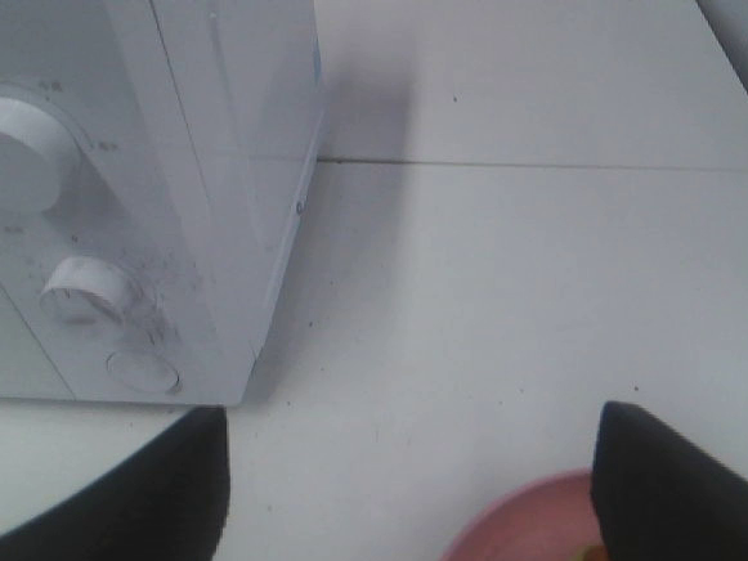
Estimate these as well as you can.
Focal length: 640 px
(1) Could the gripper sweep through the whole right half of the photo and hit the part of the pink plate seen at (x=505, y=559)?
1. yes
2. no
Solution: 1
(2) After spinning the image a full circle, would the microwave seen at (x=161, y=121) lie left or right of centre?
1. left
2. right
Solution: 1
